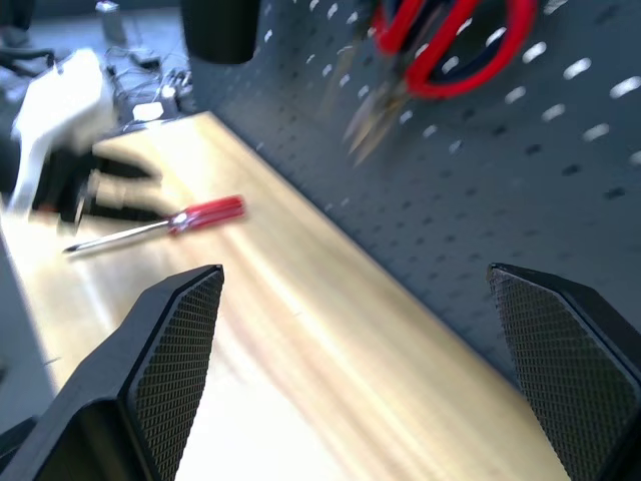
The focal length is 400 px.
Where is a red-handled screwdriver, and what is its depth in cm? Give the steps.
Pixel: (207, 214)
Opposite edges: (63, 250), (244, 205)
Span in pixels = sqrt((244 - 63)^2 + (250 - 205)^2) = 187 px
True span ≈ 19.8 cm
Depth = focal length * true span / span in pixels = 400 * 19.8 / 187 = 42.4 cm
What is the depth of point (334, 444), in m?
0.307
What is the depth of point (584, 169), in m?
0.225
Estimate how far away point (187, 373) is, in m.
0.077
